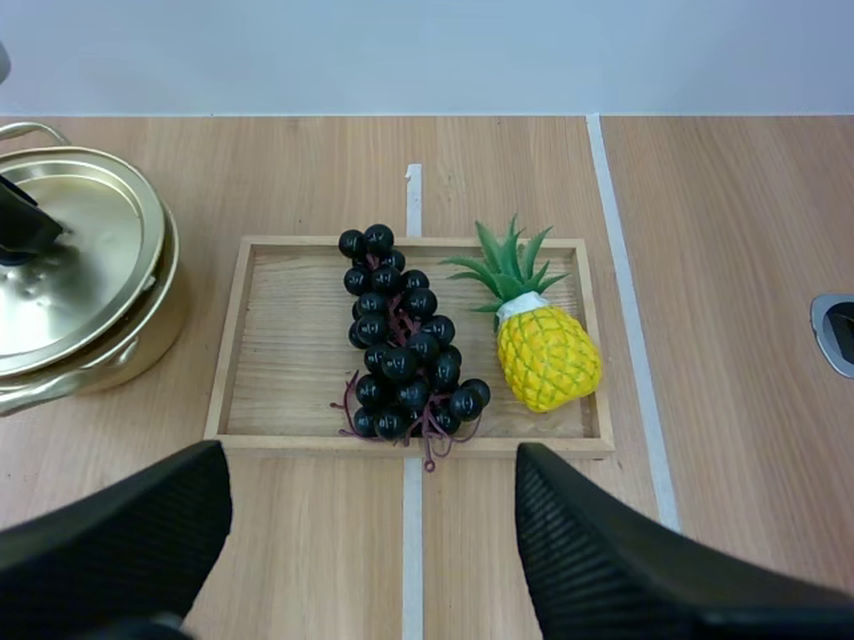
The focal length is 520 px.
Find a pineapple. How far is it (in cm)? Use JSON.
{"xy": [550, 359], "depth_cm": 30.9}
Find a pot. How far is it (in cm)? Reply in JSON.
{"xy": [94, 286], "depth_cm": 31.9}
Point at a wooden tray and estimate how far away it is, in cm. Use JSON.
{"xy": [288, 359], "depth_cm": 36.9}
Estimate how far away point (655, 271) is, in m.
0.407
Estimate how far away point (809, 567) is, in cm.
32.1
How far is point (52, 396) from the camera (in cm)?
27.4
